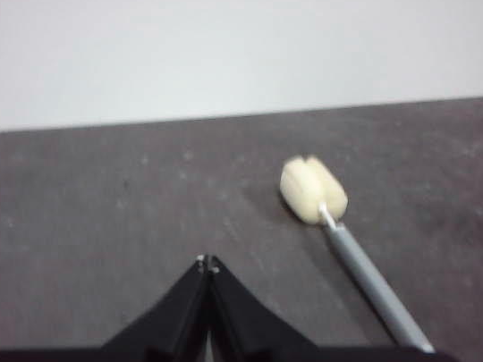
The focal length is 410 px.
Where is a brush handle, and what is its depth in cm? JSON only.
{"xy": [407, 332], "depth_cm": 27.1}
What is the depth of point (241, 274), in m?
0.355
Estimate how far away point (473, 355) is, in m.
0.274
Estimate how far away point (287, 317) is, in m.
0.308
